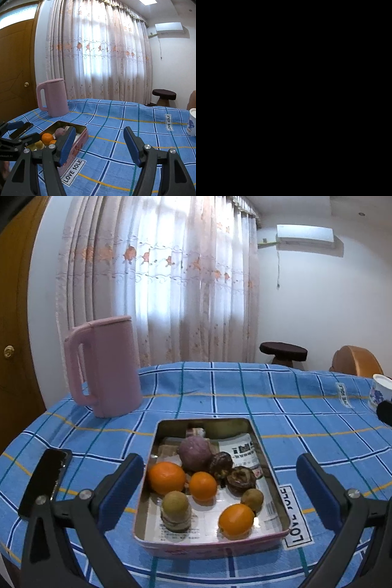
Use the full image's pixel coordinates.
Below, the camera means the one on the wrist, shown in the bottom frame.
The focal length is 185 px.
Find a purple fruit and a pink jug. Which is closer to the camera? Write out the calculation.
Purple fruit: at (194, 453), depth ≈ 22.8 cm
Pink jug: at (106, 364), depth ≈ 32.1 cm
Depths: 22.8 < 32.1
Answer: purple fruit
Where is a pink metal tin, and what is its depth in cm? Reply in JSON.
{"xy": [212, 546], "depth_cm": 12.1}
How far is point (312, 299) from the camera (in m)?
1.995
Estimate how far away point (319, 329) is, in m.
2.120
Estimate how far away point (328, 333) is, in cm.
207.7
